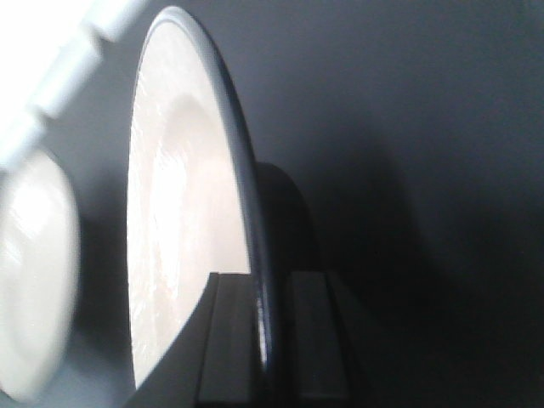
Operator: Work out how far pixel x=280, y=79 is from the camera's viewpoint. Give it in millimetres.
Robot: 266
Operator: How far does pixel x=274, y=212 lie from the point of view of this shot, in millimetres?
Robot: 239
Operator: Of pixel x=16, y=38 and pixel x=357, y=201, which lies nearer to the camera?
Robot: pixel x=357, y=201
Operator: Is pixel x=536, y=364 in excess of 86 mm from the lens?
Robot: Yes
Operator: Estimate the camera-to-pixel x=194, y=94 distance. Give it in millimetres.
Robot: 164
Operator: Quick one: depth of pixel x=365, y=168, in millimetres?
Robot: 214
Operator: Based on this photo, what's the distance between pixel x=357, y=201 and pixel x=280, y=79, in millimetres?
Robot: 99
